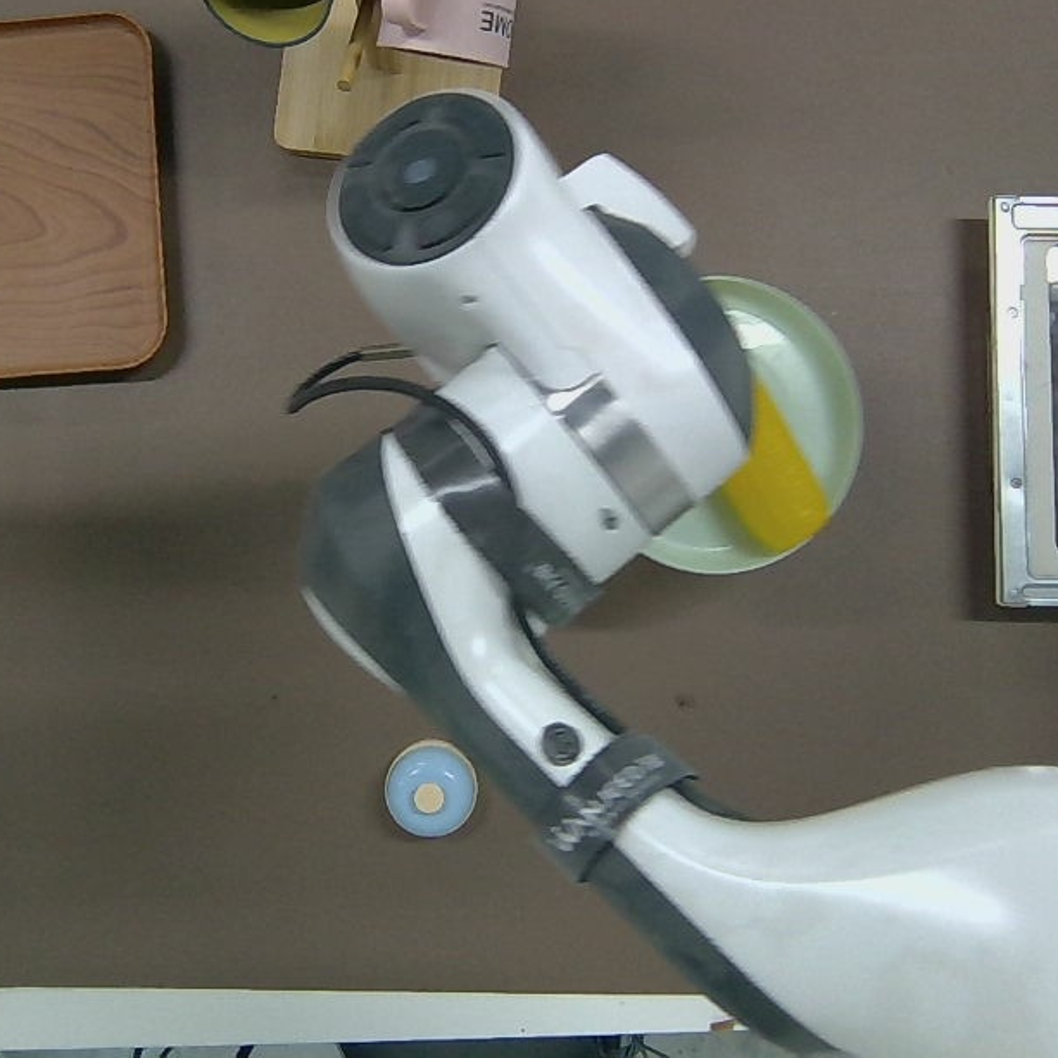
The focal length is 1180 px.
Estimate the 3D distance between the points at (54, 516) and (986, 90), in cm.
75.1
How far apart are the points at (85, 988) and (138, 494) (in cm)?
34.2
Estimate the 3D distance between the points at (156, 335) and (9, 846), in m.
0.370
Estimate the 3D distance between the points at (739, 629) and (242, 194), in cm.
48.0
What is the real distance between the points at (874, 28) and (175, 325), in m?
0.562
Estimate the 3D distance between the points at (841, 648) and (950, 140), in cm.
38.3
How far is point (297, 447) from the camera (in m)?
0.851
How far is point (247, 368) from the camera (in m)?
0.852
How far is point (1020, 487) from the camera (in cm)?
81.4
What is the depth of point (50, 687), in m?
0.836
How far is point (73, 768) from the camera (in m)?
0.831
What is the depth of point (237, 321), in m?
0.858
